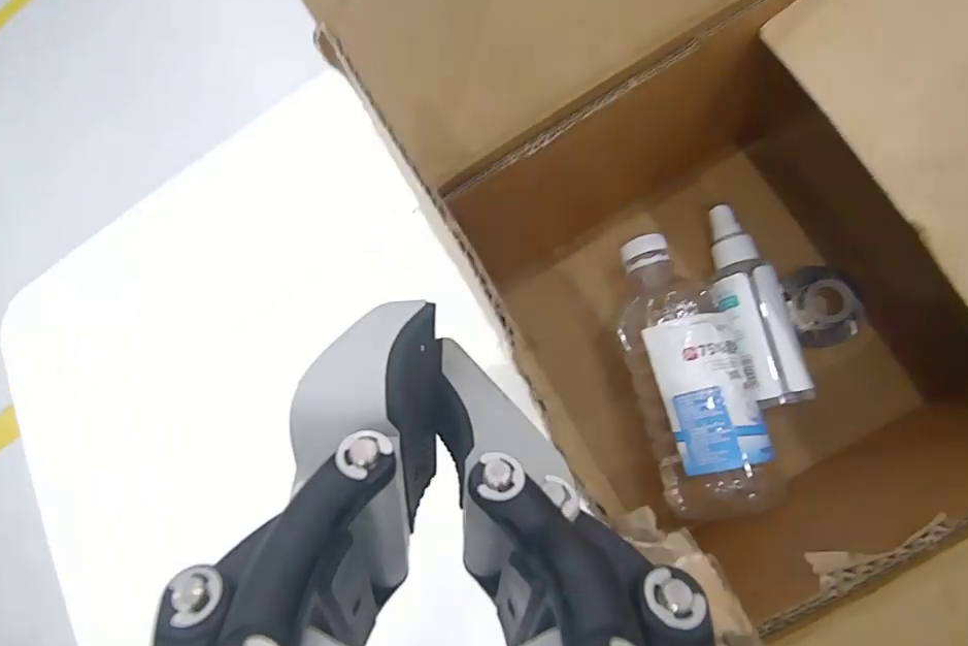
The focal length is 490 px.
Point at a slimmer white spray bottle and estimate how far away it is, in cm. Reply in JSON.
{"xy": [748, 294], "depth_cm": 31.1}
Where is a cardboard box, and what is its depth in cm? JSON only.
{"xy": [602, 18], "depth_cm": 21.8}
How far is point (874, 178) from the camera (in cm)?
22.2
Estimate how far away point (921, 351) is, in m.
0.30
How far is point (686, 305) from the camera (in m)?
0.30
